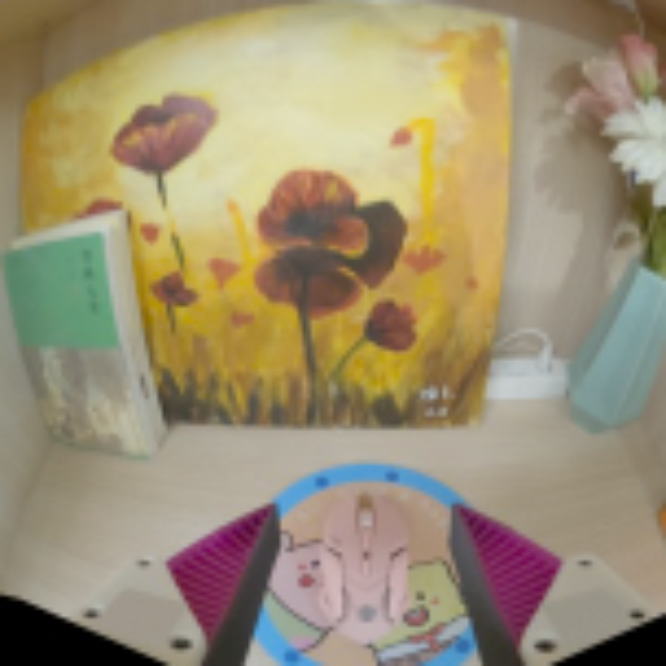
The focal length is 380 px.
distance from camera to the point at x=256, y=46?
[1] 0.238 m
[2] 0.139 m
[1] 0.238 m
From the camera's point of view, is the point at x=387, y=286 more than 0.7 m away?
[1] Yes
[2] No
[2] No
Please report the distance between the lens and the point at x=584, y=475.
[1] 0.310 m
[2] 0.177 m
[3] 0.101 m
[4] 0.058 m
[1] 0.310 m
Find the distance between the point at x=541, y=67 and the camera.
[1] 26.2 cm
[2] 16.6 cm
[1] 26.2 cm
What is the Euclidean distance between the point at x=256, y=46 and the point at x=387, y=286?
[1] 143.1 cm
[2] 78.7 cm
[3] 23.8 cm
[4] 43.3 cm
[3] 23.8 cm
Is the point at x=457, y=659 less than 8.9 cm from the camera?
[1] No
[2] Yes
[1] No
